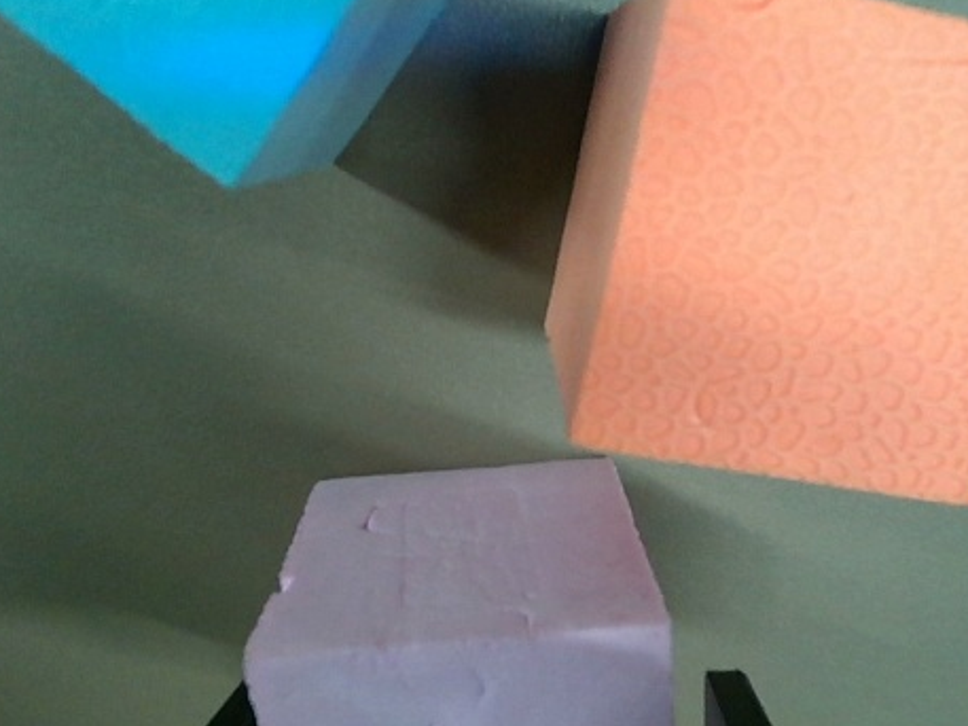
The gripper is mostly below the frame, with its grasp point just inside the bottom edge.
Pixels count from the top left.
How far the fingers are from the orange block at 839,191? 116 mm
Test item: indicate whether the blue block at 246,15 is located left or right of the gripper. Left
